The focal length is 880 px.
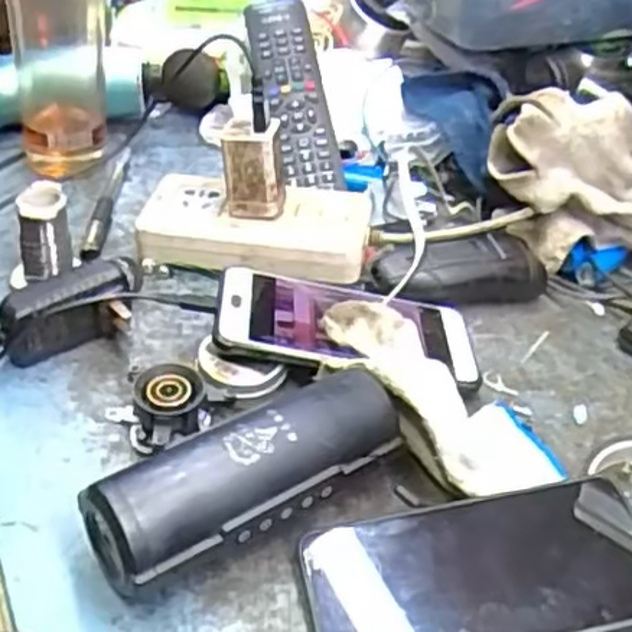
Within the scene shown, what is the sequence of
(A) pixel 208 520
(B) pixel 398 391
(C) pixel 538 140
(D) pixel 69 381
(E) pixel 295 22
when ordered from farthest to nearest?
(E) pixel 295 22 → (C) pixel 538 140 → (D) pixel 69 381 → (B) pixel 398 391 → (A) pixel 208 520

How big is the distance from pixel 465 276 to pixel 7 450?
11.60 inches

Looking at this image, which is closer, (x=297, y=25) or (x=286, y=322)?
(x=286, y=322)

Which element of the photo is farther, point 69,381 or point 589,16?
point 589,16

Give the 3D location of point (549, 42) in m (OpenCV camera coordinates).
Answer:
(0.191, -0.224, 0.700)

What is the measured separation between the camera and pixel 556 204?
0.592 metres

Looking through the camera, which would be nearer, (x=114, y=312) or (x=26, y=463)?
(x=26, y=463)

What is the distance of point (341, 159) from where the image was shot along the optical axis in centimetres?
67.8

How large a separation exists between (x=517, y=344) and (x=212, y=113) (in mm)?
333

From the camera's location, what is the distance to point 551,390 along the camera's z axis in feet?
1.756

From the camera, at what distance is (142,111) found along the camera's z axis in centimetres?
72.3

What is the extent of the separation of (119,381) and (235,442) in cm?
12.4

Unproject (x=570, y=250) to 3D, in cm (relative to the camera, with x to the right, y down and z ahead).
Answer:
(17.4, -4.5, 59.3)

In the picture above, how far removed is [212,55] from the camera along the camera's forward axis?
28.25 inches

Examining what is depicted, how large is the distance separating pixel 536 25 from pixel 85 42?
1.177ft

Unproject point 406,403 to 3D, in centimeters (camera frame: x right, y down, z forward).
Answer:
(4.5, 4.3, 44.2)

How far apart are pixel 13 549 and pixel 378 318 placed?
21.4cm

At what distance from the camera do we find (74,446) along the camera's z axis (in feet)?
1.529

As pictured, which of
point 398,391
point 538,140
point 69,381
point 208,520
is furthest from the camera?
point 538,140

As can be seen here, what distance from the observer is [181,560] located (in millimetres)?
383

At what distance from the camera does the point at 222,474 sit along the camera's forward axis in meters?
0.399

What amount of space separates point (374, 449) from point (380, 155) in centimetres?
30.3

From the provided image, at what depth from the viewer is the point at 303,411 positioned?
1.436ft
